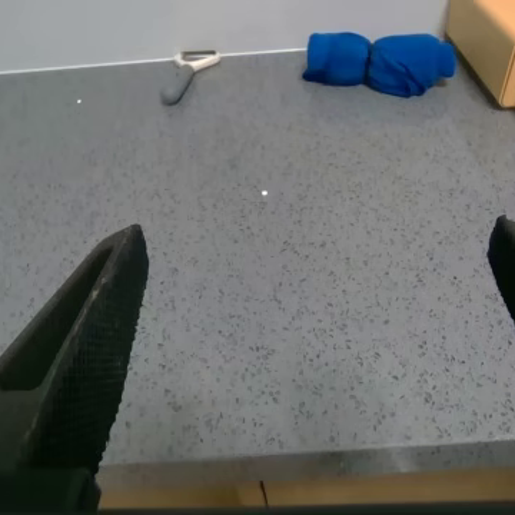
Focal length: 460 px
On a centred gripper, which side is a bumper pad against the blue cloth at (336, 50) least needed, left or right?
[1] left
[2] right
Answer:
1
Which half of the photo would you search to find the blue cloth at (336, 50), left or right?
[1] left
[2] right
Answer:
2
